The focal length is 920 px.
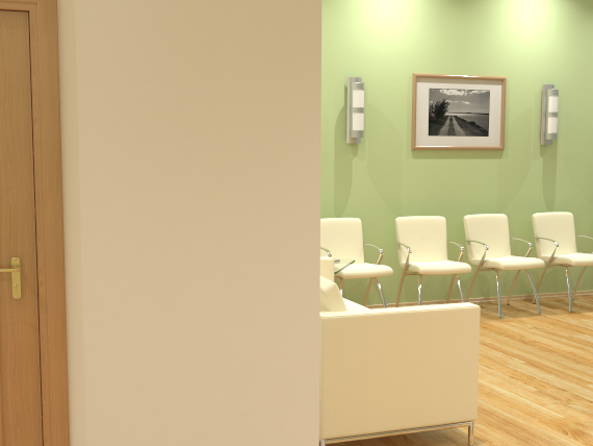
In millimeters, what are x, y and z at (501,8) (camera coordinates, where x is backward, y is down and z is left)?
(-8724, -2022, -1946)

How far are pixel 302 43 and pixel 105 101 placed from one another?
2.70 ft

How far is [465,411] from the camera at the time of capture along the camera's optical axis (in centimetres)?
468

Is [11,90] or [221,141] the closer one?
[11,90]

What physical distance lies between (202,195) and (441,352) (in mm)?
1630

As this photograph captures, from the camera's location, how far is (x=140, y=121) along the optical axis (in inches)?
141

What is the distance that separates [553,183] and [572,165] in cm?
28

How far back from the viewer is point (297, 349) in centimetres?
387

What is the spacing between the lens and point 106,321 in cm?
359

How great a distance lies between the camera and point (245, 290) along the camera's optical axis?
377cm

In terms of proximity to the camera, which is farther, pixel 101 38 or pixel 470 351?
pixel 470 351

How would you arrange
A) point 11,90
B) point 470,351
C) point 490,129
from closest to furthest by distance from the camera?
point 11,90 → point 470,351 → point 490,129

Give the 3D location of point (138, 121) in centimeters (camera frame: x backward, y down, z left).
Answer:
(-357, -39, 60)

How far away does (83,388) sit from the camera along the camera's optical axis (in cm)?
358

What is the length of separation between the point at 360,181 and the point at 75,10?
513 cm

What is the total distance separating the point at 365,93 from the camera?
8.33 metres

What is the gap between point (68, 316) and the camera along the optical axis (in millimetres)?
3538

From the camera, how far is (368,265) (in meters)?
7.97

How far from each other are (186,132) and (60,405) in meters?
1.15

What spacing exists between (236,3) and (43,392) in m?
1.67

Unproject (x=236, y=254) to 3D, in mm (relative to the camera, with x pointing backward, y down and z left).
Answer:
(-3746, 129, 241)

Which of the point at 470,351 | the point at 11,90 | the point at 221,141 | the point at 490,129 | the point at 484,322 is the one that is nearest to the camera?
the point at 11,90

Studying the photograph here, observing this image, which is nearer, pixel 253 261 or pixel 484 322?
pixel 253 261
